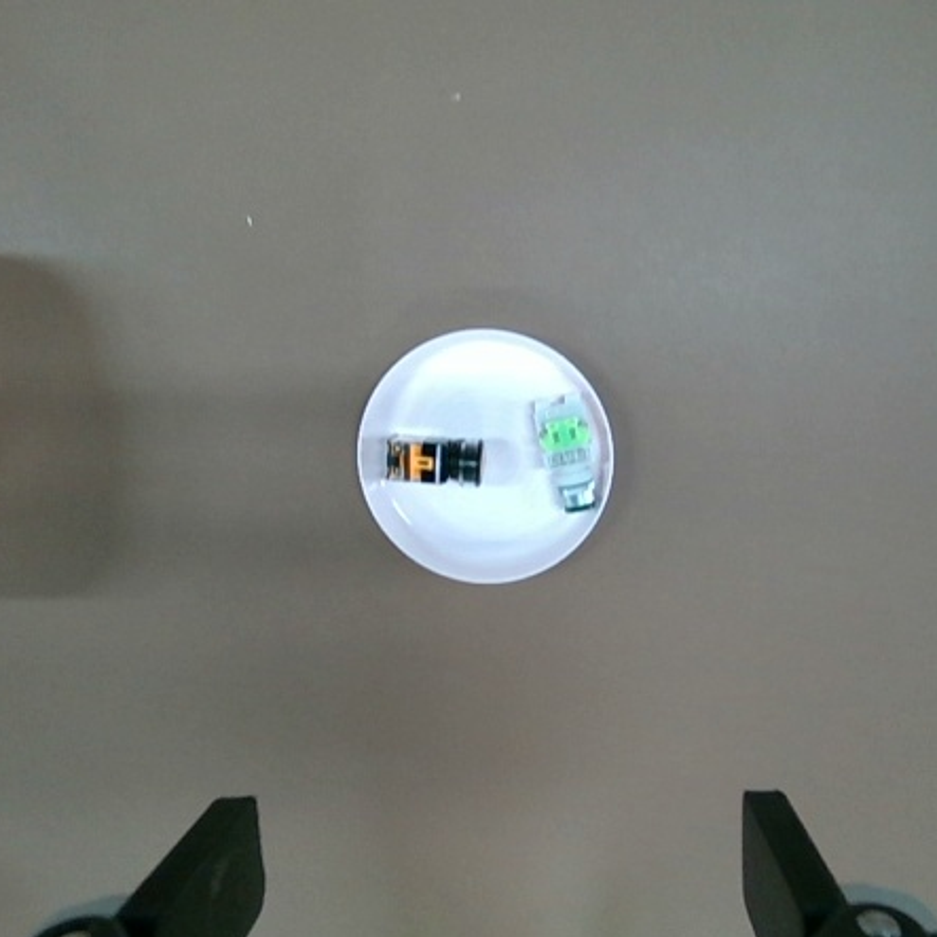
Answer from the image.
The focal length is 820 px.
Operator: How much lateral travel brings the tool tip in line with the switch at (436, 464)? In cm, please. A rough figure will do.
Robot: Something like 7 centimeters left.
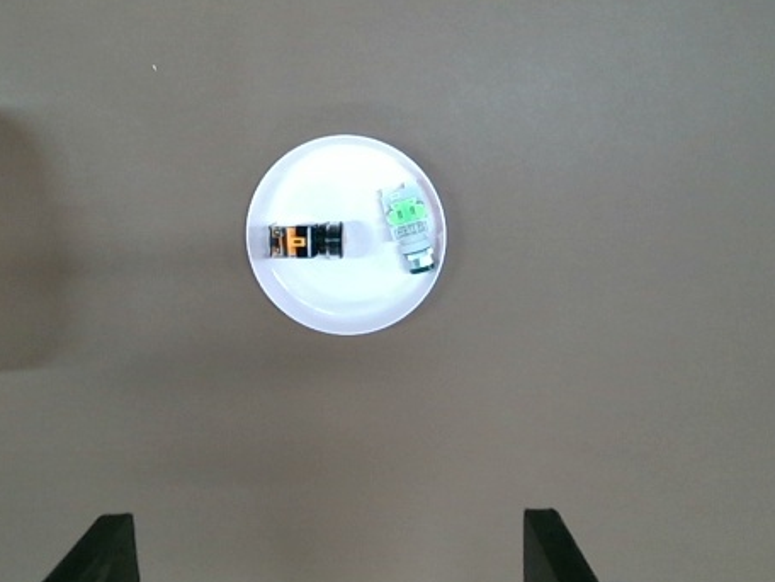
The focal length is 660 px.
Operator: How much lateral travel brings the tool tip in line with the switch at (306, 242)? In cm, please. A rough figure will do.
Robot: Something like 4 centimeters left.
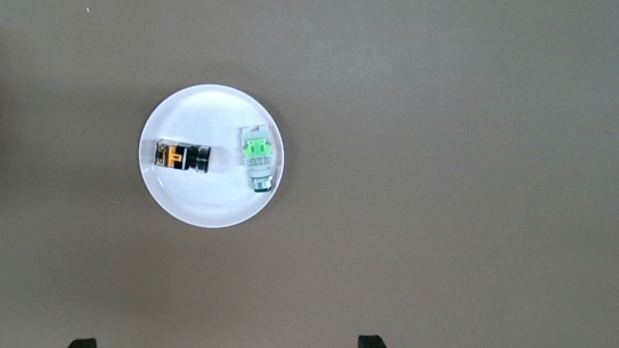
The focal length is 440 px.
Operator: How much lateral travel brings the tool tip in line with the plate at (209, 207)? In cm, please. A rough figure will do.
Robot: Something like 5 centimeters left.
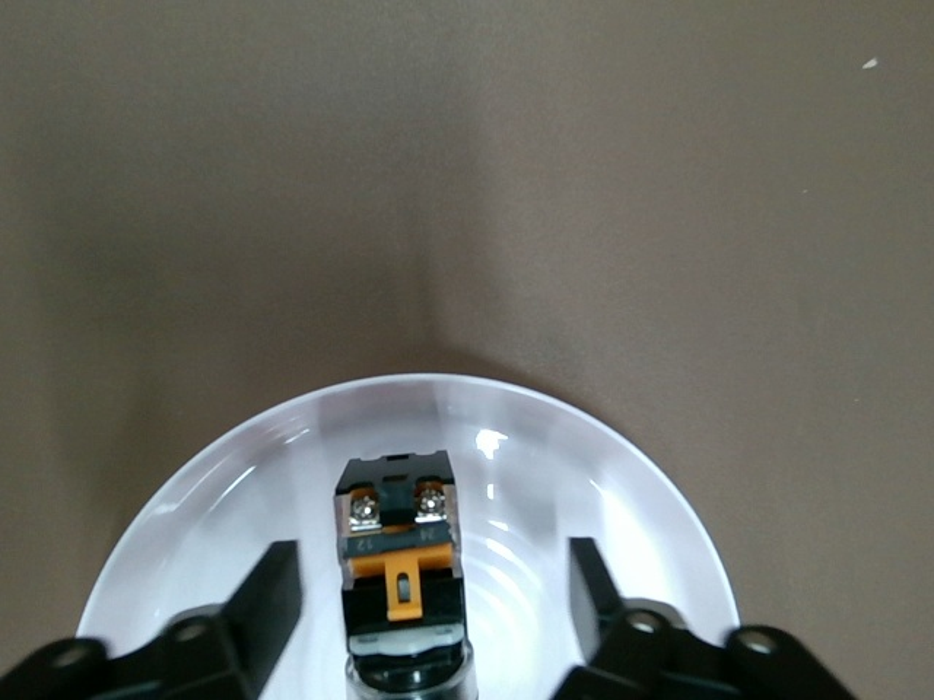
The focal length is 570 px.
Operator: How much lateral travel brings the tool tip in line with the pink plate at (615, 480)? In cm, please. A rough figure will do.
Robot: Something like 5 centimeters right.
